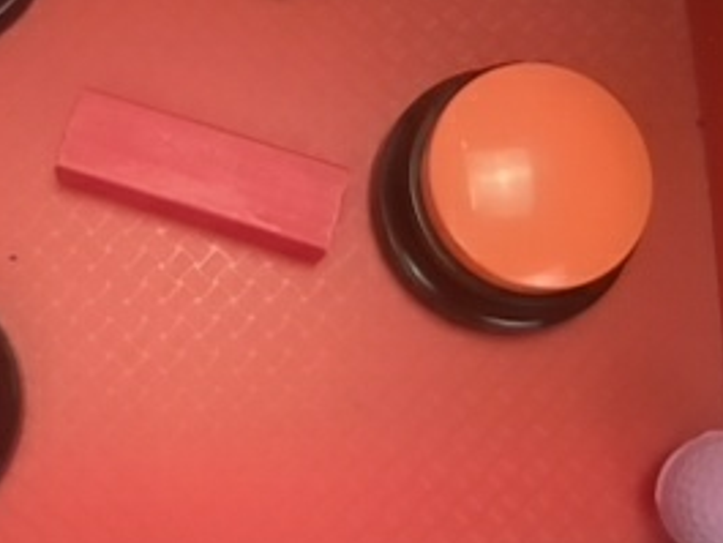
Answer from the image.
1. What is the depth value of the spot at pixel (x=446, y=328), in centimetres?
30.2 centimetres.
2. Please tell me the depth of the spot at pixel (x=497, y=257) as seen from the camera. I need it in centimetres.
27.8 centimetres.
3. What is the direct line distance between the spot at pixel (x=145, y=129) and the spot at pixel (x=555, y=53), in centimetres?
14.5 centimetres.
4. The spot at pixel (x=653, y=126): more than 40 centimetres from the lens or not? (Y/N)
N.
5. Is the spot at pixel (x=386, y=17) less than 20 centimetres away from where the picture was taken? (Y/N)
N.
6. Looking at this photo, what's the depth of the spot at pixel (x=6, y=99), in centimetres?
28.6 centimetres.
